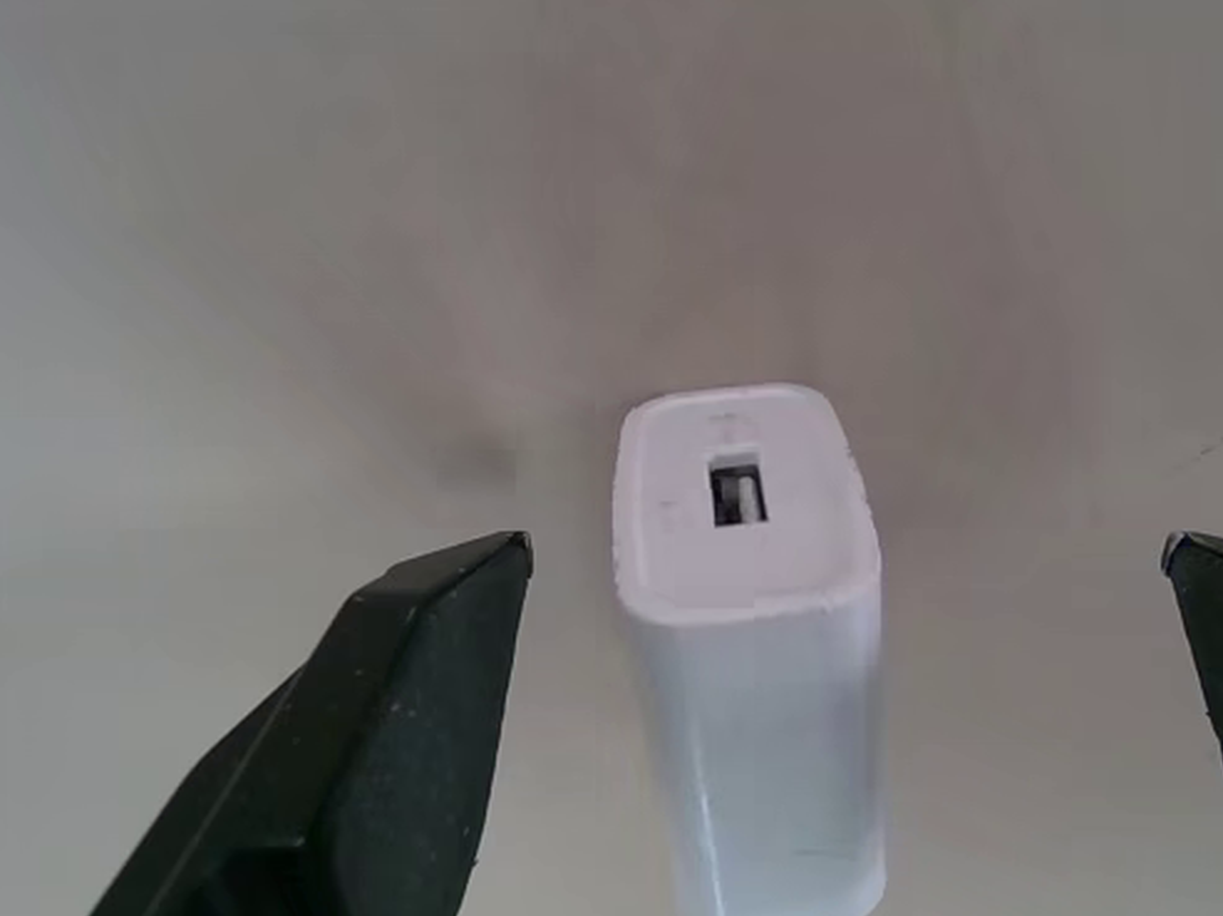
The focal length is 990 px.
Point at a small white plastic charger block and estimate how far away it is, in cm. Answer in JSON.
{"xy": [747, 651], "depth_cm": 8.4}
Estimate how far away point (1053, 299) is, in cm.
10.3
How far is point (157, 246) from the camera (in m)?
0.09
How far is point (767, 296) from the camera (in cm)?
10.0
